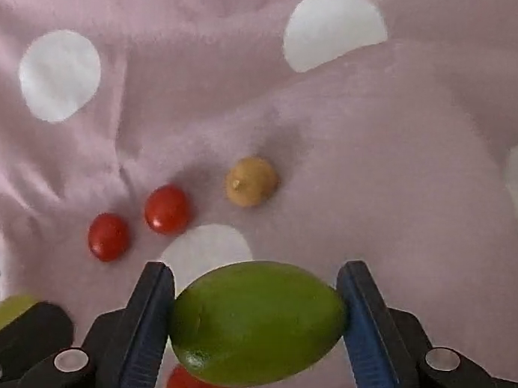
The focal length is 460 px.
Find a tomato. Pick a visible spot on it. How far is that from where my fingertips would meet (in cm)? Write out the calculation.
Where the fingertips would meet: at (261, 279), depth ≈ 12.9 cm
Tomato: at (169, 214), depth ≈ 25.6 cm
Ahead = object depth − fingertip depth = 25.6 − 12.9 = 12.7 cm
Right of the fingertips ≈ -5.1 cm
Down from the fingertips ≈ -0.2 cm
Straight-line distance = √(ahead² + right² + down²) = √(12.7² + (-5.1)² + (-0.2)²) = 13.7 cm
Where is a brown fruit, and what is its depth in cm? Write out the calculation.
Pixel: (252, 179)
Edges: (231, 202), (269, 164)
Size in the image = √((269 − 231)² + (202 − 164)²) = 54 px
Actual size ≈ 2.9 cm
Distance = focal length × actual size / size in the image = 460 × 2.9 / 54 = 24.7 cm
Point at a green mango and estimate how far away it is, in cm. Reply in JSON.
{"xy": [248, 325], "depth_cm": 9.9}
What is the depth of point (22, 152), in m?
0.30
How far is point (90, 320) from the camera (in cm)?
25.2
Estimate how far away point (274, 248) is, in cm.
23.1
